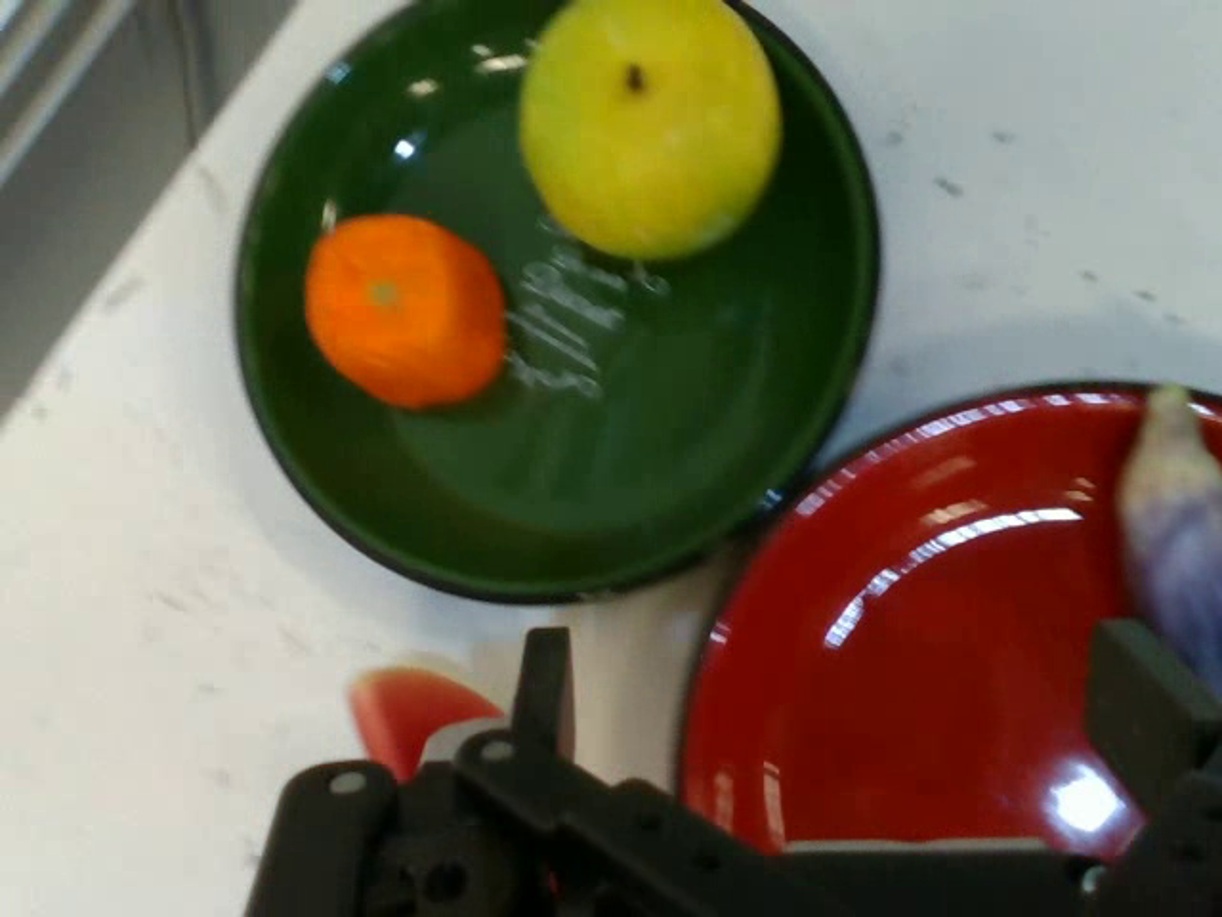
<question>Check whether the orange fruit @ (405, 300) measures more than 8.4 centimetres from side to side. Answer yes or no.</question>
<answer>No.</answer>
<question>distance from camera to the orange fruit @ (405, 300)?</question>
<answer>0.374 metres.</answer>
